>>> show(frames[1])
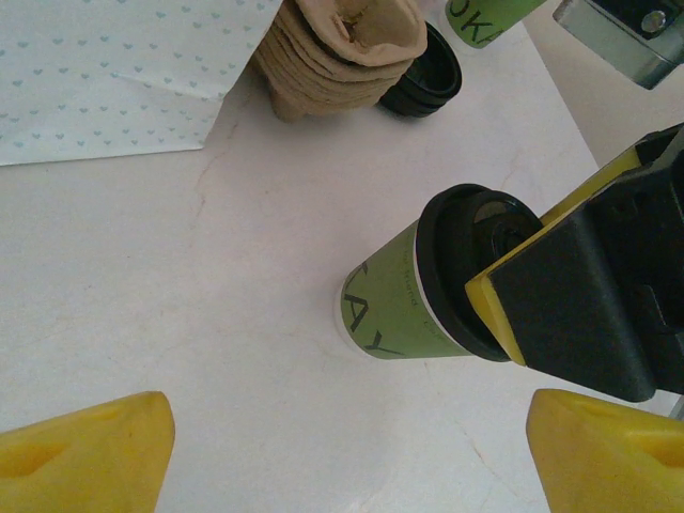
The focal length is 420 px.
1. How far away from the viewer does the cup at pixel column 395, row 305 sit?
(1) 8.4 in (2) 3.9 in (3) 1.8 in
1
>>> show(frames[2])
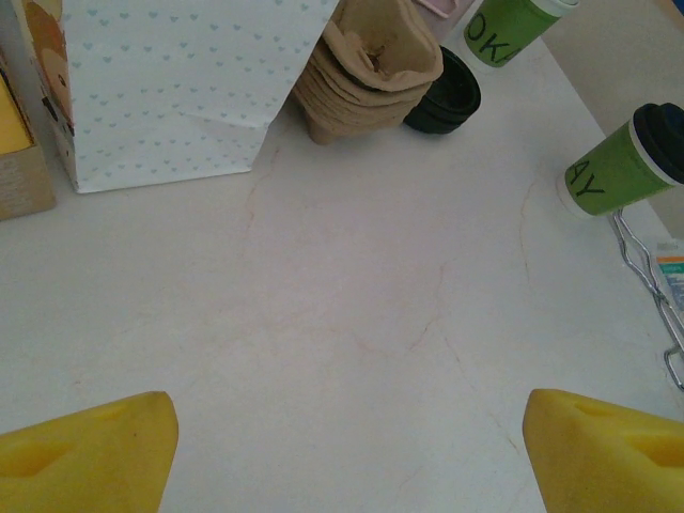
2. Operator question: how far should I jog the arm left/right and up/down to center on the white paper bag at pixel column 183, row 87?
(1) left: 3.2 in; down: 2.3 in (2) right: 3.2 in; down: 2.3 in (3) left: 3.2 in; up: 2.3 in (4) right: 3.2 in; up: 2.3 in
3
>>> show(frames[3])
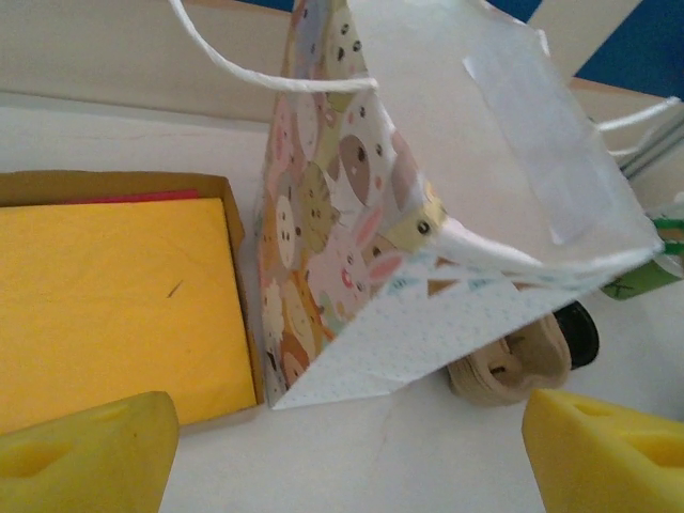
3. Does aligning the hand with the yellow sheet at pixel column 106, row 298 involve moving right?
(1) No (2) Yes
1
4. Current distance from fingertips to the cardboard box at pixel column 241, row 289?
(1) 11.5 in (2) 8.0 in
1
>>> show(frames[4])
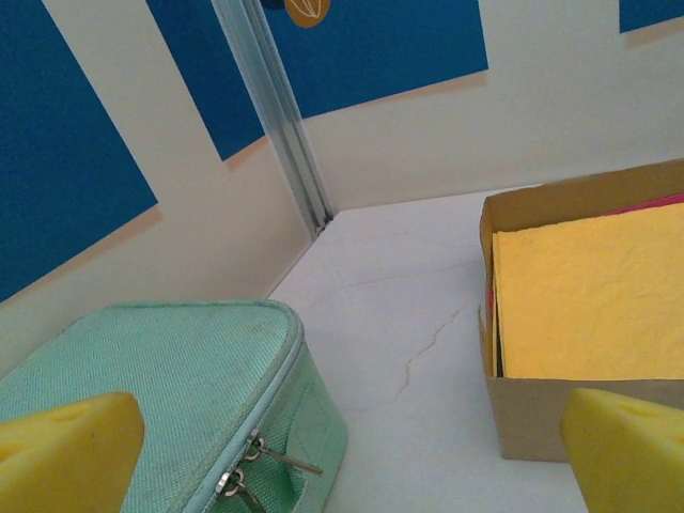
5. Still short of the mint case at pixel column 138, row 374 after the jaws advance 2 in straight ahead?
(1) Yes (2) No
1
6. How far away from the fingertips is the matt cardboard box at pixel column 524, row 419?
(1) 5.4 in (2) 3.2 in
1
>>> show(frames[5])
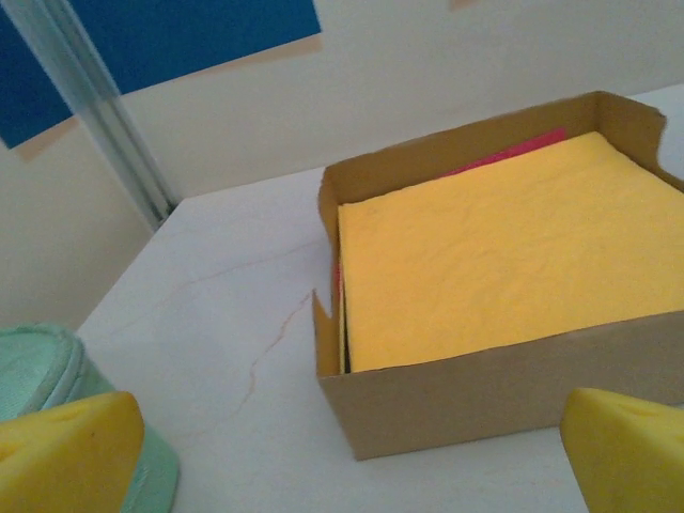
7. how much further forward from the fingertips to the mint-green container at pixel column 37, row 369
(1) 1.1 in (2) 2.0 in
2
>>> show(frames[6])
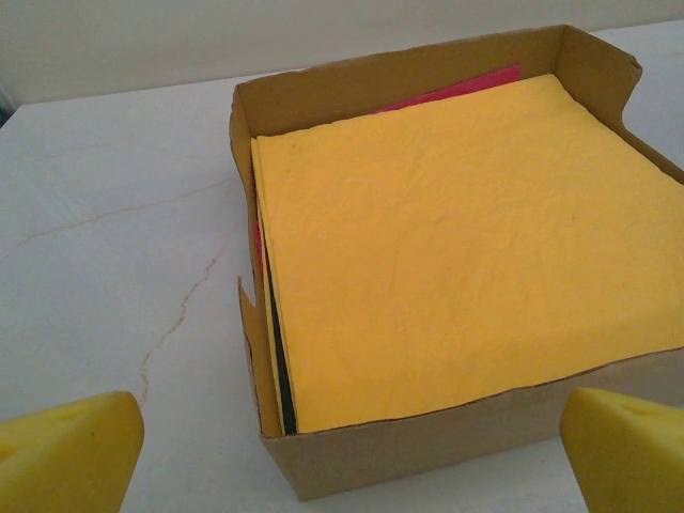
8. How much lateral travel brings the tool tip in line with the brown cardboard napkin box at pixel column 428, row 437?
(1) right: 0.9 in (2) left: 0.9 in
1
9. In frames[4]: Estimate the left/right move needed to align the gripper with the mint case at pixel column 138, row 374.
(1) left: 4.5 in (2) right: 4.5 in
1
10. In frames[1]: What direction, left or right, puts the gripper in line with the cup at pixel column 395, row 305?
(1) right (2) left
1
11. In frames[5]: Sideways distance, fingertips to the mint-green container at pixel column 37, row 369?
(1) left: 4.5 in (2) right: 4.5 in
1
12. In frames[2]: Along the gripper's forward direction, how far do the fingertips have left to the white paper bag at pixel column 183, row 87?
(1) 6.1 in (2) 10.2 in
1
